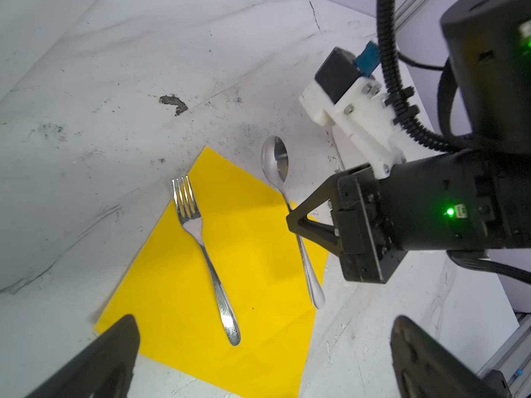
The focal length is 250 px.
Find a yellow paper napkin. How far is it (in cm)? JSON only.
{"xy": [165, 292], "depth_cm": 23.6}
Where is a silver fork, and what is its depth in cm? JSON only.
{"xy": [185, 203], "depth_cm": 27.1}
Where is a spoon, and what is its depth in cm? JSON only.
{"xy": [275, 159], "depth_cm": 29.6}
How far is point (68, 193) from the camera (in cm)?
22.8
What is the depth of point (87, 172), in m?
0.241
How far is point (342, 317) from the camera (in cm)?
31.6
